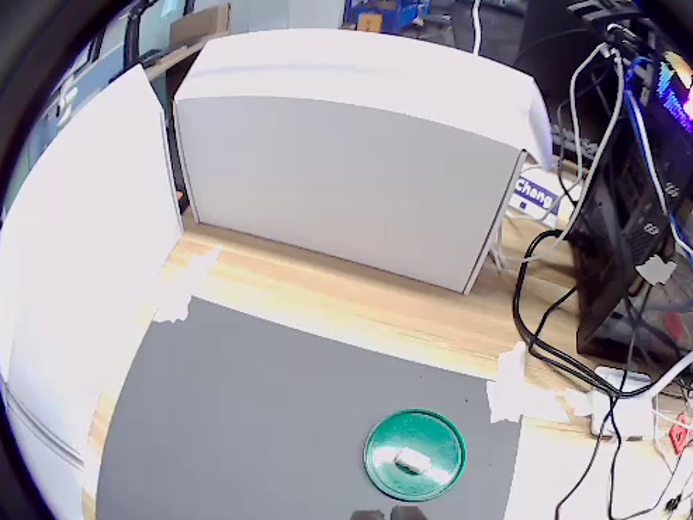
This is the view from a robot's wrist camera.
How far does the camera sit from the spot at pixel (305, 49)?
Its depth is about 29.5 cm.
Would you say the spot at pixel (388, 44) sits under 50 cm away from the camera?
Yes.
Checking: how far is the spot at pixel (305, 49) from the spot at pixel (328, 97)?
About 6.6 cm, straight-line.
